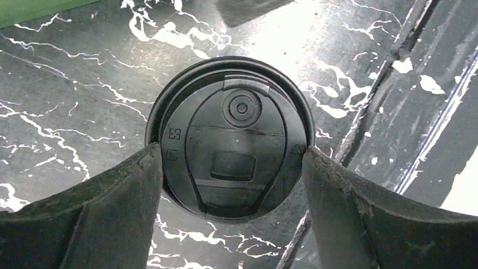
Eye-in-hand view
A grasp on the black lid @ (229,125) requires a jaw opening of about 0.077 m.
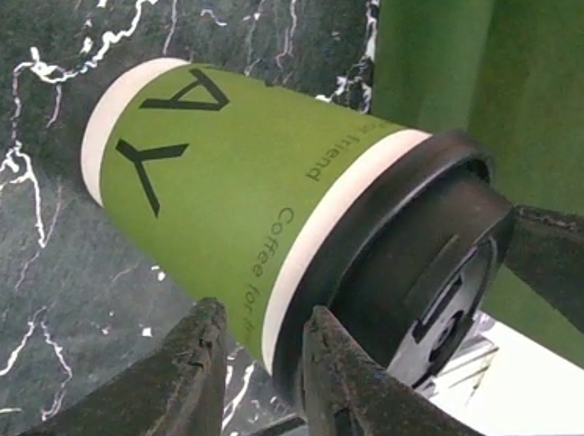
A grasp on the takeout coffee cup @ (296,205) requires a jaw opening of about 0.071 m.
